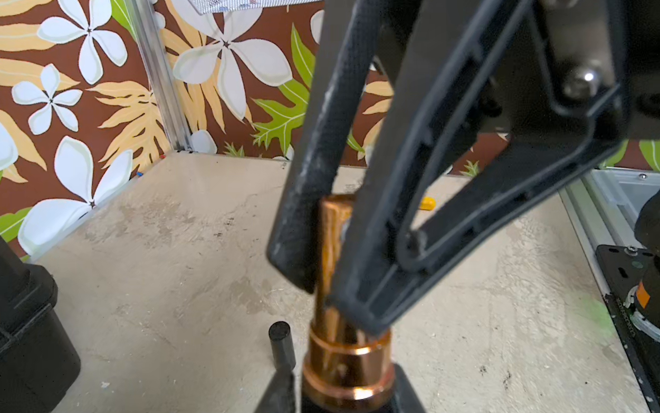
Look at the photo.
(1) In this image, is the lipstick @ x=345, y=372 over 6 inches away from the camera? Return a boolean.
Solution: False
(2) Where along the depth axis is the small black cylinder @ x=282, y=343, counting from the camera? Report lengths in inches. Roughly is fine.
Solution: Roughly 13 inches
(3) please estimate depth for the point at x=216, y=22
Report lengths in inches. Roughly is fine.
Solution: Roughly 25 inches
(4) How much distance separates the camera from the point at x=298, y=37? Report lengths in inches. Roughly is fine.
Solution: Roughly 24 inches
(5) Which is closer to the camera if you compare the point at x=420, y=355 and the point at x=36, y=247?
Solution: The point at x=420, y=355
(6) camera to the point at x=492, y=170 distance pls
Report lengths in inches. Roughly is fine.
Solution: Roughly 3 inches
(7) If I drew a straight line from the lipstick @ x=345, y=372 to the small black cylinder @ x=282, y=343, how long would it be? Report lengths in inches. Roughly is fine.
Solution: Roughly 11 inches
